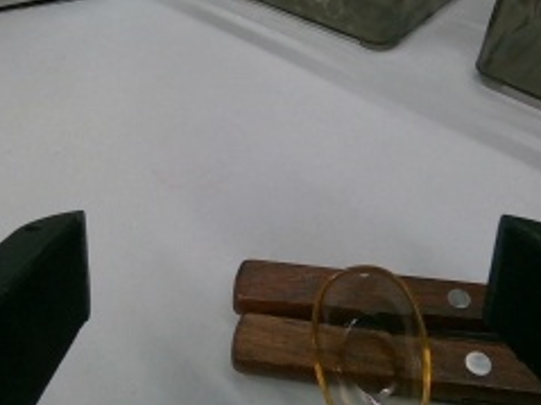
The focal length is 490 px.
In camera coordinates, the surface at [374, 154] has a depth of nineteen centimetres.
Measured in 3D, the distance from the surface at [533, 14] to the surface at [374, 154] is seven centimetres.
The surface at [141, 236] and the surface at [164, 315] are three centimetres apart.
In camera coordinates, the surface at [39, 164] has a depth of twenty centimetres.
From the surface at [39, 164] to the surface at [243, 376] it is twelve centimetres.
